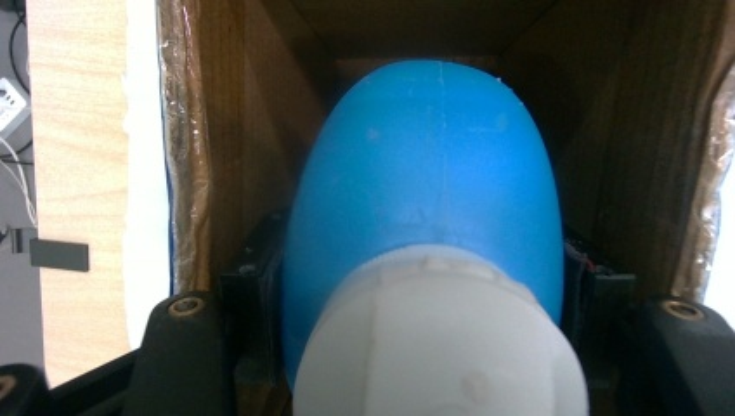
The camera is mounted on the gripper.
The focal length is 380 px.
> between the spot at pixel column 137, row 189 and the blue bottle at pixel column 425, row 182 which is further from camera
spot at pixel column 137, row 189
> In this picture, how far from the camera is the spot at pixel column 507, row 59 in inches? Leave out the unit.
7.7
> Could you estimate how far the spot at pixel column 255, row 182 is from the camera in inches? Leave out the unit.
3.5
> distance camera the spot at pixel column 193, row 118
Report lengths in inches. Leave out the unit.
2.6
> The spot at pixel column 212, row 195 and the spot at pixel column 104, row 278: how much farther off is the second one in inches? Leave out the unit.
7.7
